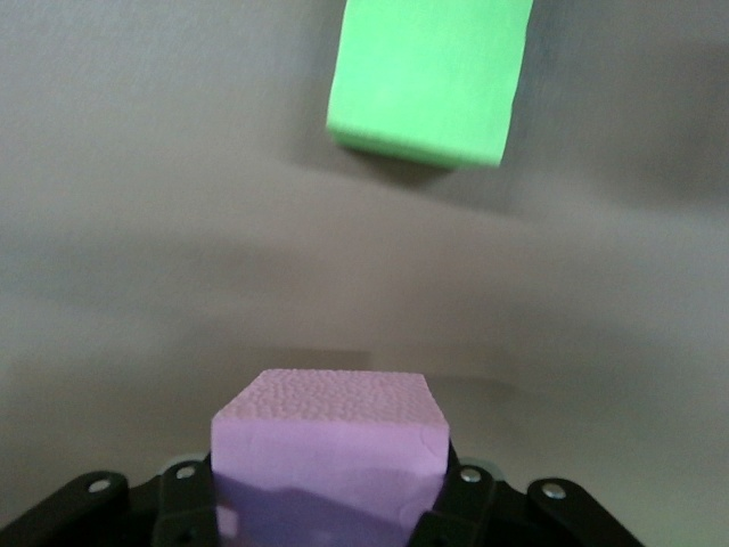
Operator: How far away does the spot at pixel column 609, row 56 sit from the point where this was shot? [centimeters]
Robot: 19.2cm
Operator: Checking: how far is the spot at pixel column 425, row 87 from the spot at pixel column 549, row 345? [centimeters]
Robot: 14.1cm
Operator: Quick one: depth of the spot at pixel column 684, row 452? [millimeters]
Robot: 234mm
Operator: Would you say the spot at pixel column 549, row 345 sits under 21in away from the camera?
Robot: yes
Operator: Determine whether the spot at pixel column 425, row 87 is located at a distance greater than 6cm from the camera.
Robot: yes
